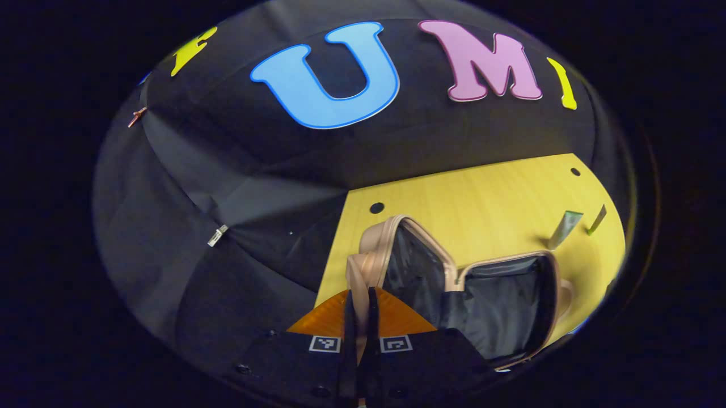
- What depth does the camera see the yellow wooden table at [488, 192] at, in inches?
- It's about 19 in away.
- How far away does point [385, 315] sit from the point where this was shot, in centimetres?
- About 9 cm.
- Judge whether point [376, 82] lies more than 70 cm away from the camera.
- nope
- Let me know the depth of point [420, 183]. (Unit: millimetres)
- Around 643 mm.
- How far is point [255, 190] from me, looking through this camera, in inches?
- It's about 23 in away.
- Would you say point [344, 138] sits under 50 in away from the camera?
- yep
